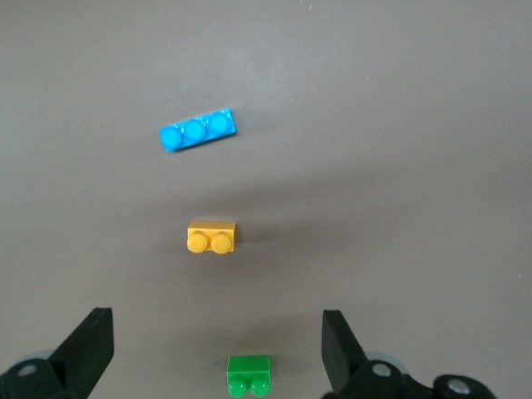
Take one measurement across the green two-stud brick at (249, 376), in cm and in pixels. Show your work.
Real span ≈ 6.3 cm
Opposite edges: (226, 376), (270, 376)
Span in the image = 270 − 226 = 44 px
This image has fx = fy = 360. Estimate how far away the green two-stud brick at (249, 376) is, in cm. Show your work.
Distance = focal length × real span / span in the image = 360 × 6.3 / 44 = 51.5 cm
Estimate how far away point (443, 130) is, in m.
0.479
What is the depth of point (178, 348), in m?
0.544
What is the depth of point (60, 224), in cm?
51.6
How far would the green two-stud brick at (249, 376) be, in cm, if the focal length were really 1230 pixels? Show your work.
Distance = focal length × real span / span in the image = 1230 × 6.3 / 44 = 176.1 cm
